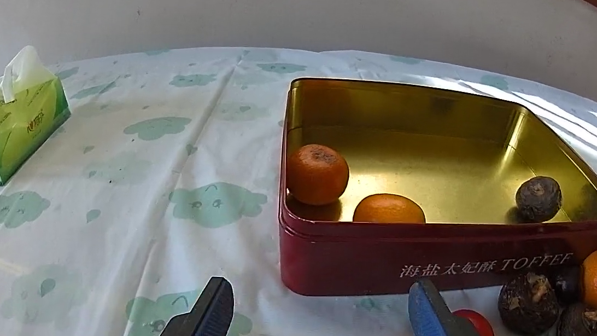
Q: If a robot asked for the item further right, in the camera's view, chose wrongly, which did it take, the dark wrinkled fruit near (x=528, y=307) or the small orange near (x=316, y=168)?
a) the small orange
b) the dark wrinkled fruit
A: a) the small orange
Q: If you stood beside the camera facing the same way as the lens, which side is the dark wrinkled fruit near (x=528, y=307) on, left or right?
a) left
b) right
A: b) right
